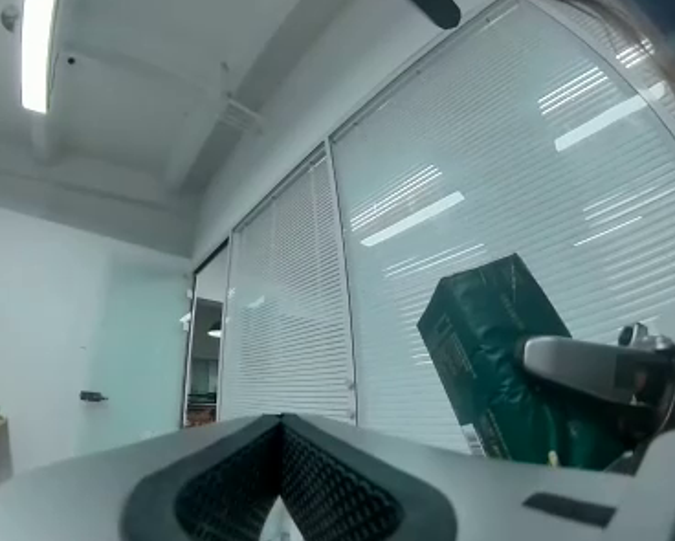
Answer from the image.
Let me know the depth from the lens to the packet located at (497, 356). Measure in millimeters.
170 mm
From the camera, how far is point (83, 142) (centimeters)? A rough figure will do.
195 cm
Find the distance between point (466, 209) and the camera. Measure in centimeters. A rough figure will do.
82 cm
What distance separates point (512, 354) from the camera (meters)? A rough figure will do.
0.17 m
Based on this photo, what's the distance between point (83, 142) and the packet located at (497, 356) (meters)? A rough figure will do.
3.47 m
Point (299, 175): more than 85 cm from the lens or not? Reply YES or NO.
YES
